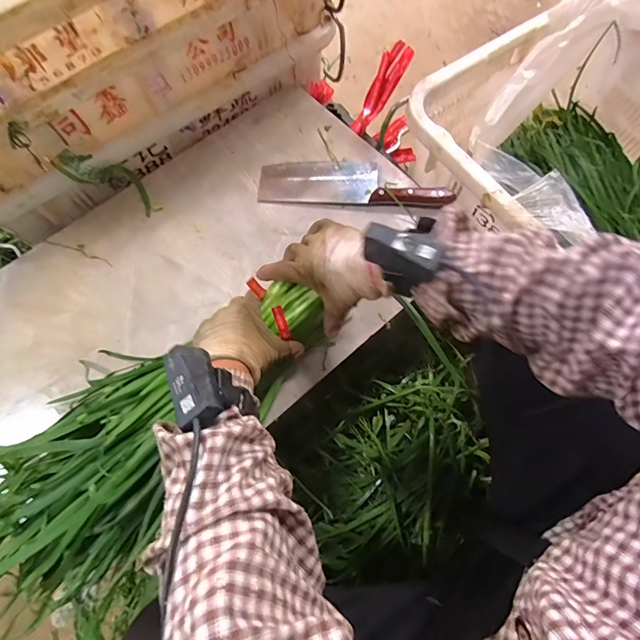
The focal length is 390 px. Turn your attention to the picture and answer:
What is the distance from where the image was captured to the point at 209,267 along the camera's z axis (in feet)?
1.786

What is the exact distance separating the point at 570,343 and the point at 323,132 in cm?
49.5

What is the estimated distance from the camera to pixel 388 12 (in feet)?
4.035

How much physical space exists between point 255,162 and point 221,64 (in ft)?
0.496

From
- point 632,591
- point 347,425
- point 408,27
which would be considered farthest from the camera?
point 408,27

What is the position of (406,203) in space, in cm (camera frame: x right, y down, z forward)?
(12.6, -17.0, 56.2)

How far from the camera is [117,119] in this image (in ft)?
1.821

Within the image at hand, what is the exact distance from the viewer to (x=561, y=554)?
0.911 feet

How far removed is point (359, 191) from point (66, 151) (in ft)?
1.359

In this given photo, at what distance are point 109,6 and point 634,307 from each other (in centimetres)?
60.9

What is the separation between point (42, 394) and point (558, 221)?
0.698m

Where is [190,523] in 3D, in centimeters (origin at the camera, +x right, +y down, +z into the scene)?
(-7.9, 12.5, 23.7)

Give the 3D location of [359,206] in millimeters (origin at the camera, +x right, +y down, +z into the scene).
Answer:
(58, -168, 571)

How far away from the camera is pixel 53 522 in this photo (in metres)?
0.398

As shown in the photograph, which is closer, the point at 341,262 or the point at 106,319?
the point at 341,262

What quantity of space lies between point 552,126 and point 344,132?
42.4cm

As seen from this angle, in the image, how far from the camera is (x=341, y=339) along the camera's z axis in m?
0.510

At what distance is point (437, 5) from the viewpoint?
125.1 centimetres

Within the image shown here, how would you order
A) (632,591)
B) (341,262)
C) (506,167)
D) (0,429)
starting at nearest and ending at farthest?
(632,591), (341,262), (0,429), (506,167)

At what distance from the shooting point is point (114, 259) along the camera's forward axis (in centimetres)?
55.2

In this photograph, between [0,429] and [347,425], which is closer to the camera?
[0,429]

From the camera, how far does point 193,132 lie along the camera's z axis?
2.111ft

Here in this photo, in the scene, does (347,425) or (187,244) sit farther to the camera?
(347,425)
